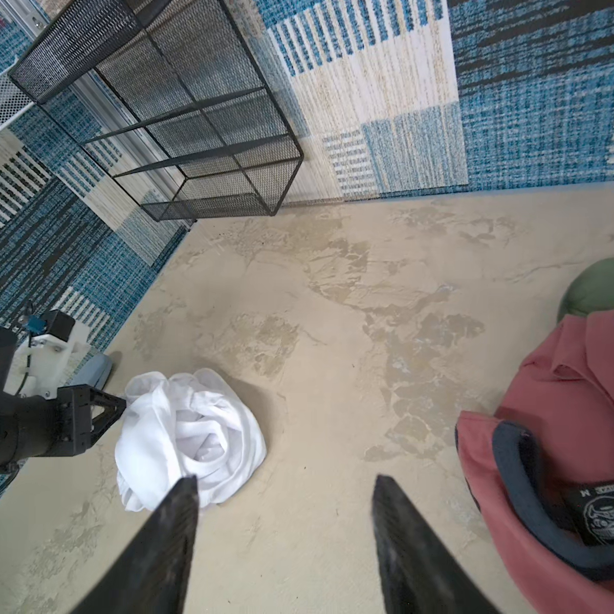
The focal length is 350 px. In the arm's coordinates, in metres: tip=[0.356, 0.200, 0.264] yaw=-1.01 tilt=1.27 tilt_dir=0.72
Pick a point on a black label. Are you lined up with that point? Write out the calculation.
Black label: pixel (613, 510)
Where the gripper would land if lowered straight down: (440, 596)
Offset right in the picture ≈ 0.110 m
Offset up in the picture ≈ 0.022 m
Picture right, in the arm's axes = (cos(yaw), sin(yaw)) = (cos(-1.01), sin(-1.01)) = (0.532, -0.847)
Picture up, in the arm's axes = (-sin(yaw), cos(yaw)) = (0.847, 0.532)
Move = offset right × picture right + offset up × picture up = 0.110 × (0.532, -0.847) + 0.022 × (0.847, 0.532) = (0.077, -0.081) m
Target = tip + move = (0.356, 0.200) + (0.077, -0.081) = (0.433, 0.119) m
Length of the move = √(0.077² + (-0.081)²) = 0.112 m
Lined up (within 0.02 m)? 0.112 ≥ 0.02, so no
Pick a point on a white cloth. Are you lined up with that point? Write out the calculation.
White cloth: pixel (193, 429)
Where the gripper would land if lowered straight down: (440, 596)
Offset right in the picture ≈ -0.215 m
Offset up in the picture ≈ 0.145 m
Picture right, in the arm's axes = (cos(yaw), sin(yaw)) = (cos(-1.01), sin(-1.01)) = (0.532, -0.847)
Picture up, in the arm's axes = (-sin(yaw), cos(yaw)) = (0.847, 0.532)
Move = offset right × picture right + offset up × picture up = -0.215 × (0.532, -0.847) + 0.145 × (0.847, 0.532) = (0.008, 0.259) m
Target = tip + move = (0.356, 0.200) + (0.008, 0.259) = (0.364, 0.459) m
Length of the move = √(0.008² + 0.259²) = 0.259 m
Lined up (within 0.02 m)? 0.259 ≥ 0.02, so no
